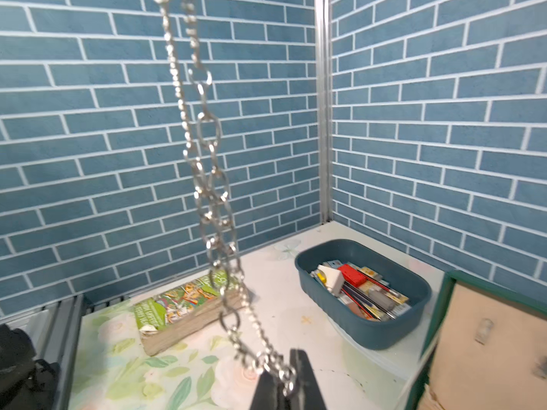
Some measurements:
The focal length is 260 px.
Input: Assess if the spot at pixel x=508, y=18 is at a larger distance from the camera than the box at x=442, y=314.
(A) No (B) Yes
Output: B
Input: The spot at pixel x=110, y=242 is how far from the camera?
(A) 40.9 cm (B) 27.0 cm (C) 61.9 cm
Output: C
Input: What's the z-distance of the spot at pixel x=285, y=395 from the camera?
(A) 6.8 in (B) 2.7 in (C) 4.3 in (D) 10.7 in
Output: B
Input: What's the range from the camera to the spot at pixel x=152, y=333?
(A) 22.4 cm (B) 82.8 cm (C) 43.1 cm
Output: C
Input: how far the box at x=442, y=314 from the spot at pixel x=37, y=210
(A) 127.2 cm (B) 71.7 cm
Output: B
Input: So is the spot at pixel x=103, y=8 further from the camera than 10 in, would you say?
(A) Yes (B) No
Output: A
